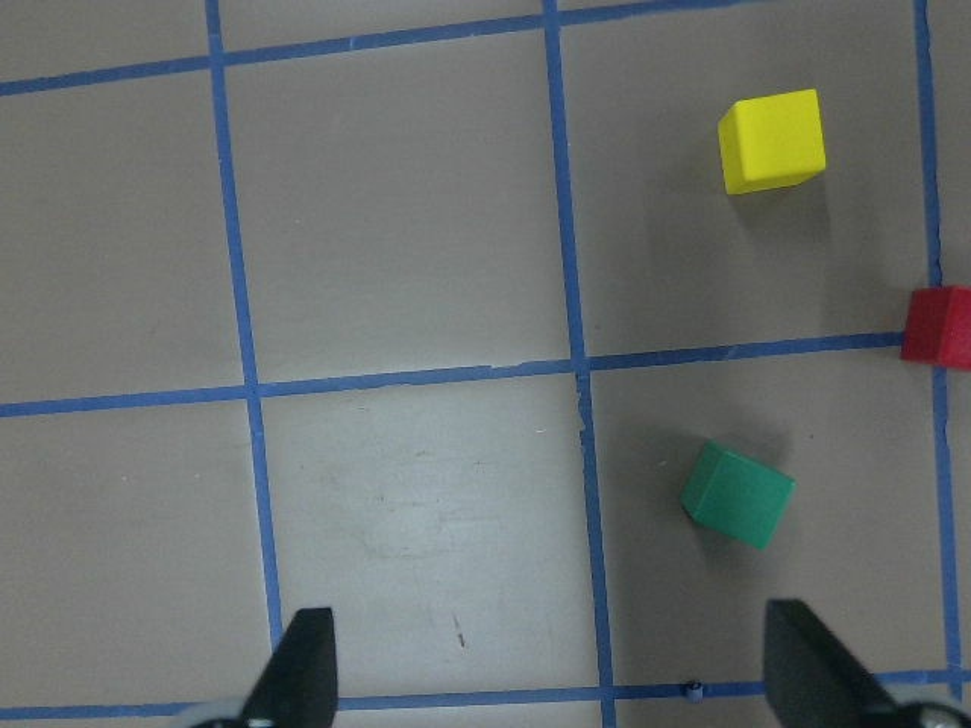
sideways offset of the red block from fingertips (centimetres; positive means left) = -26
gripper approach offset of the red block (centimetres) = 29
